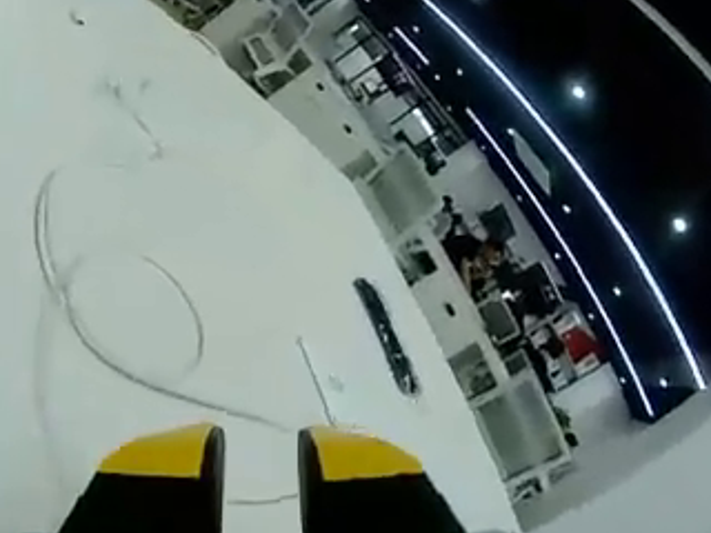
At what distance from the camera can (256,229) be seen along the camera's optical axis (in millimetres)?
390

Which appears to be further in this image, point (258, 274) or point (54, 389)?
point (258, 274)

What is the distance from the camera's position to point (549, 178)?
4.568 m

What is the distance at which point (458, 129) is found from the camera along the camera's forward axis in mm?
4619

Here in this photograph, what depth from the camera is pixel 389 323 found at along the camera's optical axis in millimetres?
641

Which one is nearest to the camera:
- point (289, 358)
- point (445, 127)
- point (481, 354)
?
point (289, 358)

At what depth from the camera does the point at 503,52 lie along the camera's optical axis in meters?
4.369

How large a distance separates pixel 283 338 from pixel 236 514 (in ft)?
0.501

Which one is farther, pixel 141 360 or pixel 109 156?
pixel 109 156

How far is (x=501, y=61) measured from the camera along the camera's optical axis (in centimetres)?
440.9

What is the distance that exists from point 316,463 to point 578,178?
16.615 ft

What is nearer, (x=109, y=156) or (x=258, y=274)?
(x=109, y=156)

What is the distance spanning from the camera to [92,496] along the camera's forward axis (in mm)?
73

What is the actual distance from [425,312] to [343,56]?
337.0 centimetres

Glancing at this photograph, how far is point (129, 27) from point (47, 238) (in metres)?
0.310

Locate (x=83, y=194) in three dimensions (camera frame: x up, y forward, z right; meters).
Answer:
(0.035, 0.201, -0.132)

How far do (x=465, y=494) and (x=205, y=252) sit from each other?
1.568 feet

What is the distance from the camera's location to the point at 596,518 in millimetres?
1974

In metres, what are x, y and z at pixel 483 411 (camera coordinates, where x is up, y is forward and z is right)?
(-0.642, 1.972, 0.585)

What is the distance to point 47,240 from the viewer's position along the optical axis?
16.4cm

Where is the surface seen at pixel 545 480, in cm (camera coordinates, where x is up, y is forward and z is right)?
(-104.8, 201.5, 97.6)

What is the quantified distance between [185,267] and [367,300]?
352mm

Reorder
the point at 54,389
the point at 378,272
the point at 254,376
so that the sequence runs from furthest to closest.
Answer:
the point at 378,272
the point at 254,376
the point at 54,389
